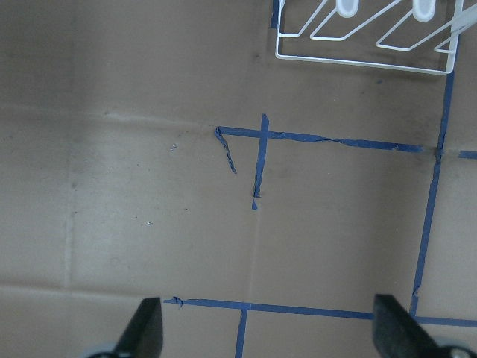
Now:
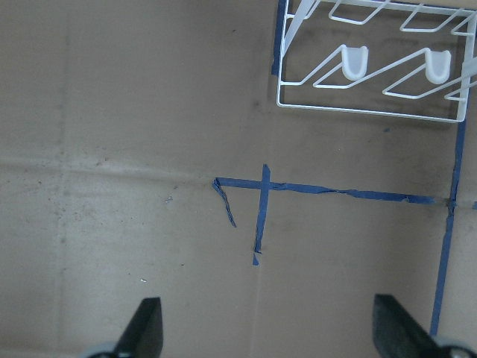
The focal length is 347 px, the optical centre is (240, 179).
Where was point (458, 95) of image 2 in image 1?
[448, 46]
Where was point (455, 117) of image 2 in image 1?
[444, 69]
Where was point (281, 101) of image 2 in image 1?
[279, 53]
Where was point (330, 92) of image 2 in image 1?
[326, 45]
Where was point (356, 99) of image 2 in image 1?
[350, 51]
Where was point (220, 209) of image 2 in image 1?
[222, 156]
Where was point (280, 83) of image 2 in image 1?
[279, 35]
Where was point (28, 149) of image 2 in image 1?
[40, 98]
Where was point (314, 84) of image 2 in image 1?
[311, 36]
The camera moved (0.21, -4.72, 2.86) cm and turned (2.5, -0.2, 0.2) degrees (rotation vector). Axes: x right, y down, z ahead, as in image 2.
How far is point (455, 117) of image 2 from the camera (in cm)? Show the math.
Match in image 1: (444, 69)
Lens distortion: small
With the camera's turn undone = (444, 69) rotated by (-2.5, 0.2, -0.2) degrees = (443, 85)
Disparity in y = 85 − 117 = -32 px
Pixels from centre = 85 − 179 = -94 px
Depth = (focal length × move down − pixels from centre × move ahead) / disparity = (347 × (-4.72) − (-94) × 2.86) / (-32) = (-1637.84 − (-268.84)) / (-32) = -1369 / (-32) = 42.8 cm
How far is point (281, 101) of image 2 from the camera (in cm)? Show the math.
Match in image 1: (279, 53)
Lens distortion: small
With the camera's turn undone = (279, 53) rotated by (-2.5, 0.2, -0.2) degrees = (279, 70)
Disparity in y = 70 − 101 = -31 px
Pixels from centre = 70 − 179 = -109 px
Depth = (focal length × move down − pixels from centre × move ahead) / disparity = (347 × (-4.72) − (-109) × 2.86) / (-31) = (-1637.84 − (-311.74)) / (-31) = -1326.1 / (-31) = 42.8 cm
